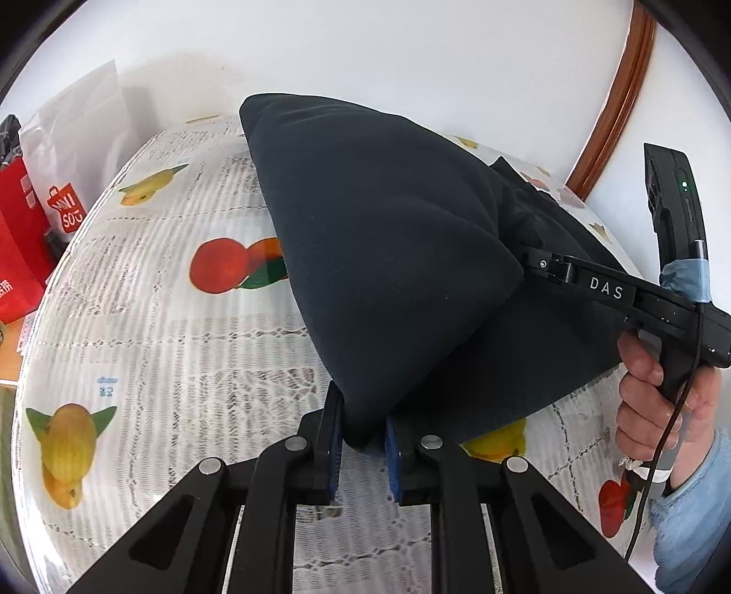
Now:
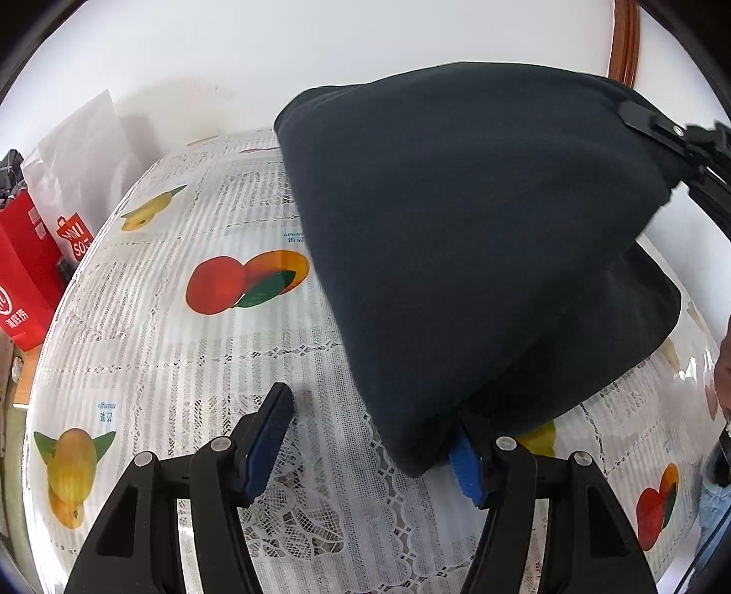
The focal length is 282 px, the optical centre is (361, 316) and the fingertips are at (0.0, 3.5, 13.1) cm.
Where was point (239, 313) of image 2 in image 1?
[243, 294]
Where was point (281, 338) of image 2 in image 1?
[284, 320]
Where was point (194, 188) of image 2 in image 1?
[196, 168]
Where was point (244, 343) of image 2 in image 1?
[248, 323]
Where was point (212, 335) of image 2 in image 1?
[217, 314]
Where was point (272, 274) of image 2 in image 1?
[274, 259]
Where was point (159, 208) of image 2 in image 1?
[160, 185]
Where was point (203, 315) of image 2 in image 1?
[208, 294]
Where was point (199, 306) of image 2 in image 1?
[204, 285]
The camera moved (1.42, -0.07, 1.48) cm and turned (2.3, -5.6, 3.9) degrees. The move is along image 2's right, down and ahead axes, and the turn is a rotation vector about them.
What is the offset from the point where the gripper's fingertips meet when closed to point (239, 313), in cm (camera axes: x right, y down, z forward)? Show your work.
Match in image 1: (243, 294)
Lens distortion: small
Corrected for the turn = (243, 294) rotated by (-2.3, 5.6, -3.9) degrees = (274, 313)
Parallax in x = 274 − 239 = 35 px
Pixels from centre = 274 − 361 = -87 px
Depth = (focal length × move right − pixels from centre × move ahead) ÷ parallax = (282 × 1.42 − (-87) × 1.48) ÷ 35 = (400.44 − (-128.76)) ÷ 35 = 529.2 ÷ 35 = 15.1 cm
Right of the camera ≈ -7.0 cm
Down from the camera ≈ -0.2 cm
From the fingertips = (right, down, depth) − fingertips = (-7.0, -0.2, 15.1) − (0.0, 3.5, 13.1) = (-7.0, -3.7, 2.0) cm
Is that point where the fingertips would close? no
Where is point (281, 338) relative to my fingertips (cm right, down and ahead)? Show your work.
Match in image 1: (284, 320)
Lens distortion: small
Corrected for the turn = (284, 320) rotated by (-2.3, 5.6, -3.9) degrees = (314, 335)
Parallax in x = 314 − 281 = 33 px
Pixels from centre = 314 − 361 = -47 px
Depth = (focal length × move right − pixels from centre × move ahead) ÷ parallax = (282 × 1.42 − (-47) × 1.48) ÷ 33 = (400.44 − (-69.56)) ÷ 33 = 470 ÷ 33 = 14.2 cm
Right of the camera = (x − centre x) × depth ÷ focal length = (281 − 361) × 14.2 ÷ 282 = -4.0 cm
Down from the camera = (y − centre y) × depth ÷ focal length = (338 − 316) × 14.2 ÷ 282 = 1.1 cm
From the fingertips = (right, down, depth) − fingertips = (-4.0, 1.1, 14.2) − (0.0, 3.5, 13.1) = (-4.0, -2.4, 1.1) cm
Is that point where the fingertips would close? no
